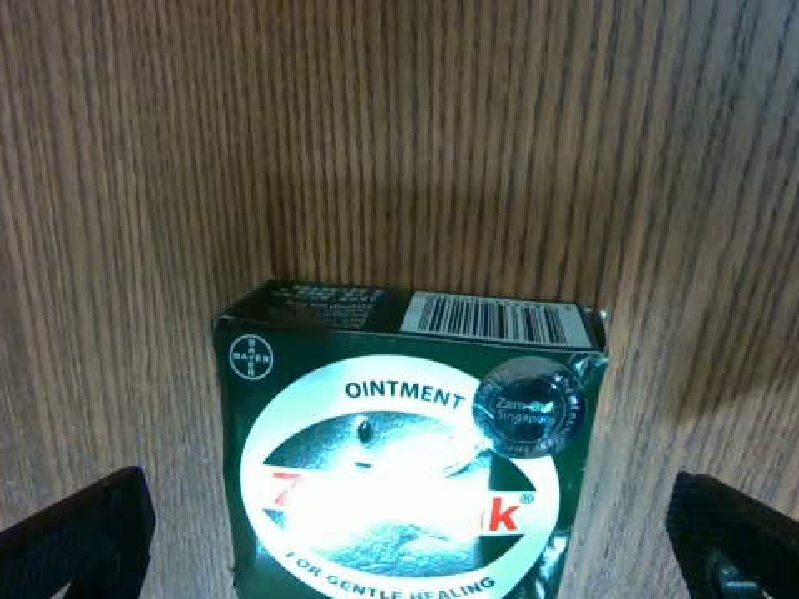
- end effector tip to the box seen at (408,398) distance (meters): 0.020
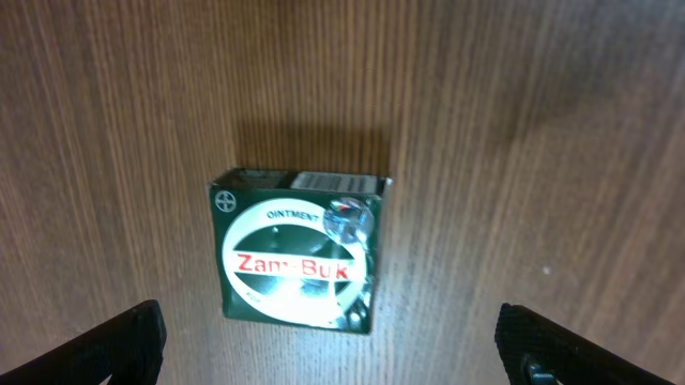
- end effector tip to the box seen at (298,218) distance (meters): 0.043
